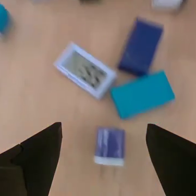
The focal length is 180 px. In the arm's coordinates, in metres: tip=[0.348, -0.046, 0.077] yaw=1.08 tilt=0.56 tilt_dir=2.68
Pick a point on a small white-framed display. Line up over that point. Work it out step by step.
Small white-framed display: at (85, 69)
Spot straight below the gripper: (98, 133)
Gap right in the picture ≈ -0.014 m
Gap up in the picture ≈ 0.075 m
Picture right, in the arm's axes = (cos(yaw), sin(yaw)) = (cos(1.08), sin(1.08)) = (0.471, 0.882)
Picture up, in the arm's axes = (-sin(yaw), cos(yaw)) = (-0.882, 0.471)
Move = gap right × picture right + gap up × picture up = -0.014 × (0.471, 0.882) + 0.075 × (-0.882, 0.471) = (-0.073, 0.023) m
Target = tip + move = (0.348, -0.046) + (-0.073, 0.023) = (0.275, -0.023) m
Length of the move = √((-0.073)² + 0.023²) = 0.077 m
Lined up before moving (within 0.02 m)? 0.077 ≥ 0.02, so no
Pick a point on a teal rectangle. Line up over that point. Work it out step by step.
Teal rectangle: at (142, 93)
Spot straight below the gripper: (98, 133)
Gap right in the picture ≈ 0.047 m
Gap up in the picture ≈ 0.041 m
Picture right, in the arm's axes = (cos(yaw), sin(yaw)) = (cos(1.08), sin(1.08)) = (0.471, 0.882)
Picture up, in the arm's axes = (-sin(yaw), cos(yaw)) = (-0.882, 0.471)
Move = gap right × picture right + gap up × picture up = 0.047 × (0.471, 0.882) + 0.041 × (-0.882, 0.471) = (-0.014, 0.061) m
Target = tip + move = (0.348, -0.046) + (-0.014, 0.061) = (0.334, 0.015) m
Length of the move = √((-0.014)² + 0.061²) = 0.063 m
Lined up before moving (within 0.02 m)? 0.063 ≥ 0.02, so no
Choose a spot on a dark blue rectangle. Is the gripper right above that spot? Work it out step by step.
Dark blue rectangle: at (141, 46)
Spot straight below the gripper: (98, 133)
Gap right in the picture ≈ 0.050 m
Gap up in the picture ≈ 0.096 m
Picture right, in the arm's axes = (cos(yaw), sin(yaw)) = (cos(1.08), sin(1.08)) = (0.471, 0.882)
Picture up, in the arm's axes = (-sin(yaw), cos(yaw)) = (-0.882, 0.471)
Move = gap right × picture right + gap up × picture up = 0.050 × (0.471, 0.882) + 0.096 × (-0.882, 0.471) = (-0.061, 0.089) m
Target = tip + move = (0.348, -0.046) + (-0.061, 0.089) = (0.287, 0.043) m
Length of the move = √((-0.061)² + 0.089²) = 0.108 m
Lined up (within 0.02 m)? 0.108 ≥ 0.02, so no
